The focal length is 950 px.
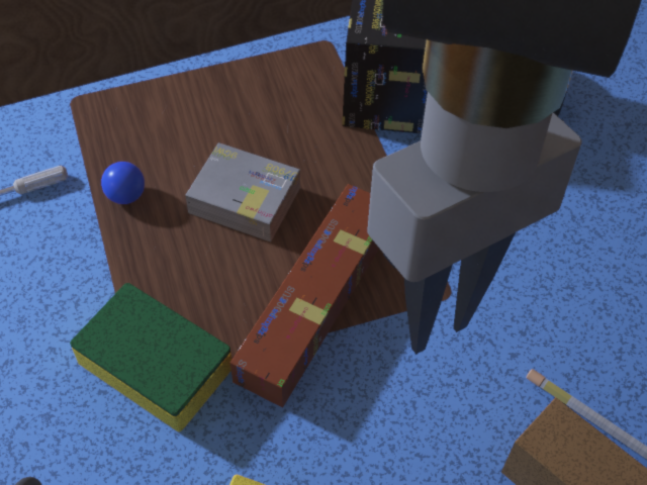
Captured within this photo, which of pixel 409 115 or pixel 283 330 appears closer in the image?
pixel 283 330

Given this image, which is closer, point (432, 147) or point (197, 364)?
point (432, 147)

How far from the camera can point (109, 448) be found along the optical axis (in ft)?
2.474

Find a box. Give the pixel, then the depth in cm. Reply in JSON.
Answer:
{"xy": [244, 191], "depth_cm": 86.8}

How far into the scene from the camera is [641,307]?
0.838m

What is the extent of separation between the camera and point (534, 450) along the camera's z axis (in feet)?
2.280

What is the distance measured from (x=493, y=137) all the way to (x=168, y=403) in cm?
40.2

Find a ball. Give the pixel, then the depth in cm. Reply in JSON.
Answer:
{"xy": [122, 183], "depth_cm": 86.4}

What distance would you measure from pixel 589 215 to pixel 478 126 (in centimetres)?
49.8

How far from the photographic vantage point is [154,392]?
2.438 feet

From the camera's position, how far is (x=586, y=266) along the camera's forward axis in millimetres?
862

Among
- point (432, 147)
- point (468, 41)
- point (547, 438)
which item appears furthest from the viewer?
point (547, 438)

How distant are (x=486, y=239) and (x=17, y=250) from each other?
51.2 cm

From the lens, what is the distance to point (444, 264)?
499 mm

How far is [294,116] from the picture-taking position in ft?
3.153

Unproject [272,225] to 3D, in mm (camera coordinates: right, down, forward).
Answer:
(-46, -15, 858)

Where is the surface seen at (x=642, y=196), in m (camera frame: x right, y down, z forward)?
(0.302, -0.044, 0.909)

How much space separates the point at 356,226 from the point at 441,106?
1.341 feet

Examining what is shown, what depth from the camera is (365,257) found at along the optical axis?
83.0 centimetres

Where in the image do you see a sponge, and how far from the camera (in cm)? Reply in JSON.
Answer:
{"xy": [153, 356], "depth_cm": 76.1}
